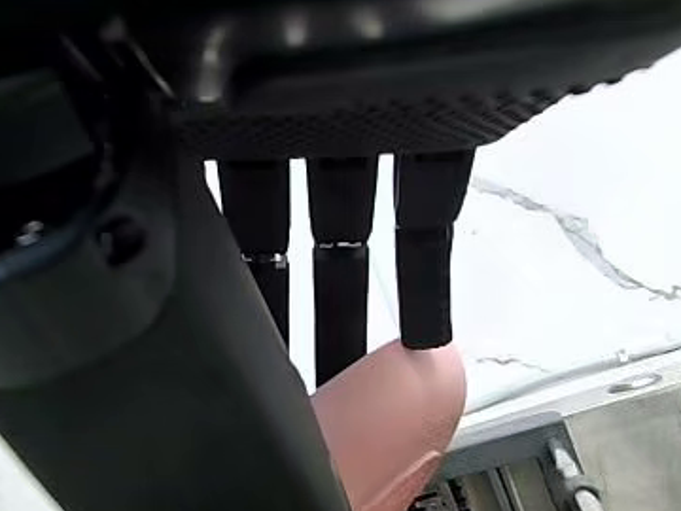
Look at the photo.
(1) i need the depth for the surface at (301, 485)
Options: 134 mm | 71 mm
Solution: 71 mm
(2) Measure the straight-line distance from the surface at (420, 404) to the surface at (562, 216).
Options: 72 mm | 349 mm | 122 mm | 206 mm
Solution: 349 mm
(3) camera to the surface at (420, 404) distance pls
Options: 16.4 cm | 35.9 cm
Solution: 16.4 cm
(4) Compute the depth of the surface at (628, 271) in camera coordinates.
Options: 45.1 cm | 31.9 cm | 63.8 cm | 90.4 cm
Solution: 45.1 cm
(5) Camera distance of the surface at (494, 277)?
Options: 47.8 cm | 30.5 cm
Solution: 47.8 cm
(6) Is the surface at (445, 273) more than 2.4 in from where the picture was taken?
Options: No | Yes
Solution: Yes
